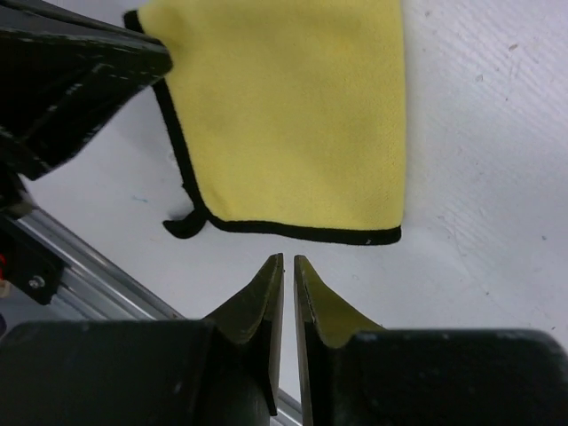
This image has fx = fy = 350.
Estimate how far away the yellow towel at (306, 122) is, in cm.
21.8
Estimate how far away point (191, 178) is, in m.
0.242
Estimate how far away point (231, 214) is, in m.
0.242
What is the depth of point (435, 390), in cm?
3.0
